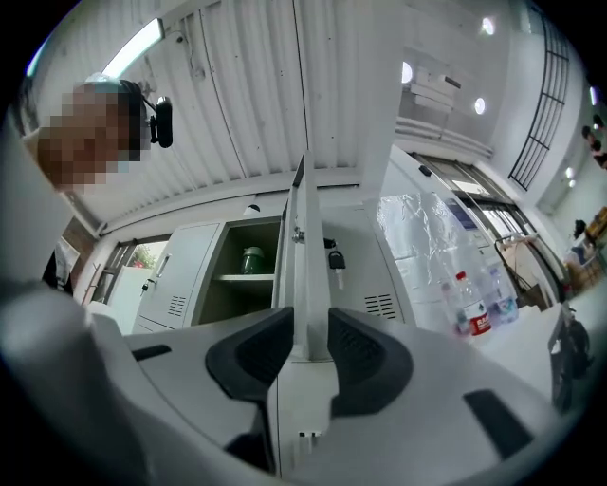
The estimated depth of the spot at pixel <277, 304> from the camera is 32 centimeters.
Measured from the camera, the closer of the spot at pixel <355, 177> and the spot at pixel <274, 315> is the spot at pixel <274, 315>.
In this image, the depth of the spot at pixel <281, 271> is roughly 37 centimeters.
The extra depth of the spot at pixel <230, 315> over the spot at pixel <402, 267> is 6 centimeters.
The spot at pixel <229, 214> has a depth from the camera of 139 centimeters.
